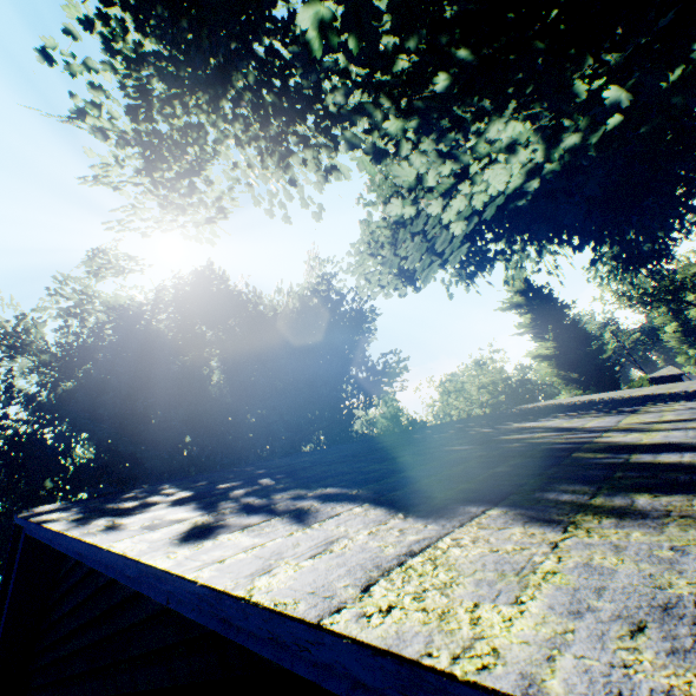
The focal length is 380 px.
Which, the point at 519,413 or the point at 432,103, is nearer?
the point at 432,103

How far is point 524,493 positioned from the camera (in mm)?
1863

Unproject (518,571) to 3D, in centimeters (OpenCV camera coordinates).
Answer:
(46, 61, 105)

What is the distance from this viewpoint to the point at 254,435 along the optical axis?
914 inches

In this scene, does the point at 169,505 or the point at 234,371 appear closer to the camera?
the point at 169,505

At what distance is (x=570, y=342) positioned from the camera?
3545 centimetres

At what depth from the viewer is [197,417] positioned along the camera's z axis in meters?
20.3

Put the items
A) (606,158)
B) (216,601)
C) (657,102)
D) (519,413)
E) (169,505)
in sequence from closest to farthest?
(216,601) → (169,505) → (657,102) → (606,158) → (519,413)

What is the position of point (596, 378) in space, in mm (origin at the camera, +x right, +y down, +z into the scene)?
(21846, 2633, 33941)

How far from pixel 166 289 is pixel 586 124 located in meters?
21.5

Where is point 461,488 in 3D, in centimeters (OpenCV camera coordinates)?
(64, 79, 217)

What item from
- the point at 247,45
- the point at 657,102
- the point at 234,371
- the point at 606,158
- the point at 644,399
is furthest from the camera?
the point at 234,371

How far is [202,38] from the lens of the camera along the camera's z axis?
5.29 meters

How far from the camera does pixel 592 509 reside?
4.87 ft

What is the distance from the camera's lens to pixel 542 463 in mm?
2598

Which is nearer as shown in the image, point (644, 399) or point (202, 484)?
point (202, 484)

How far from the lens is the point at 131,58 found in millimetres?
5997

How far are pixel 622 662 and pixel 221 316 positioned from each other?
22.5m

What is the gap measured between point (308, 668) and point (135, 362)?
834 inches

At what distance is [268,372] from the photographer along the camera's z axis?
24342mm

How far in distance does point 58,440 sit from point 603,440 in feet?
68.4

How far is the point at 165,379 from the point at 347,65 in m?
17.0

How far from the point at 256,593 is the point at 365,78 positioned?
25.3ft
